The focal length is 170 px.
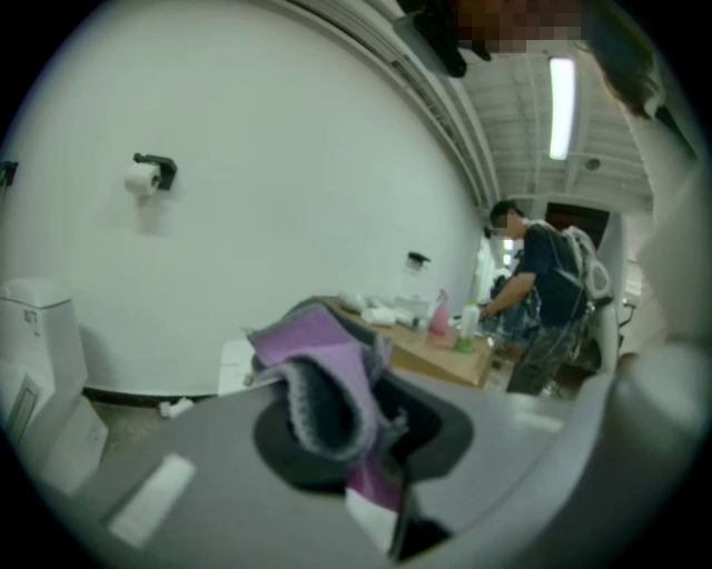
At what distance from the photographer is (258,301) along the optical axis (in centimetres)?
70.9

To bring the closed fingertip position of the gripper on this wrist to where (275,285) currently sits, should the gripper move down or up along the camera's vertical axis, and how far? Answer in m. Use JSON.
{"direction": "up", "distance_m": 0.049}

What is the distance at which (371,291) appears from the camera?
1.19 metres

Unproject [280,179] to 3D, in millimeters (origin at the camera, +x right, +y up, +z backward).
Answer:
(-355, 486, -661)

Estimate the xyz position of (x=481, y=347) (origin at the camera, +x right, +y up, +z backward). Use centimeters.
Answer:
(49.7, -25.5, -56.3)

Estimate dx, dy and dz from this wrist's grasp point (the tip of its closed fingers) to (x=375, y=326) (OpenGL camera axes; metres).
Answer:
(0.061, -0.111, -0.530)

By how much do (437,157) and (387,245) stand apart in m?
1.36

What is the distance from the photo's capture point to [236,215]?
22.83 inches

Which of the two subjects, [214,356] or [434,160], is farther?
[434,160]

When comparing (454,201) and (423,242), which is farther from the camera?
(454,201)

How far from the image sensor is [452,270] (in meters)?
2.23

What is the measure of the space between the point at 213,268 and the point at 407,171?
1.49 meters

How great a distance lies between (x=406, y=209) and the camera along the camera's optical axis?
128.8cm

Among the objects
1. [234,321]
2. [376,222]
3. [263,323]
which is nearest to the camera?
[234,321]

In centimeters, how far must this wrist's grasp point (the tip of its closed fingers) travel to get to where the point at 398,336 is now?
48.9

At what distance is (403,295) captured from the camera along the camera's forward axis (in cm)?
147.6

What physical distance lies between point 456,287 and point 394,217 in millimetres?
1962

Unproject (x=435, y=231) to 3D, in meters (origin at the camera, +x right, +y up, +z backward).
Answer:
(0.844, 0.573, -1.681)

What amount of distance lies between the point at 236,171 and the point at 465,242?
9.897 feet

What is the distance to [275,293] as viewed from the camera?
755 millimetres

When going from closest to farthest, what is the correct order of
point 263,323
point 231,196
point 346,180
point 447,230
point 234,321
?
point 231,196 → point 234,321 → point 263,323 → point 346,180 → point 447,230

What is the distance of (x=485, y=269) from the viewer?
12.538 ft

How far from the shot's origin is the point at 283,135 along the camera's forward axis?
0.60 meters

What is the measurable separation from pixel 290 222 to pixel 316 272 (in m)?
0.29

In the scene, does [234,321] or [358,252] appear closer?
[234,321]

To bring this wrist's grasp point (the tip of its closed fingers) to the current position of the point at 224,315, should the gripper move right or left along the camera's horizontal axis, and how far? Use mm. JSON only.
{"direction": "left", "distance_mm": 593}

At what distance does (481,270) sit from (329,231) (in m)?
4.17
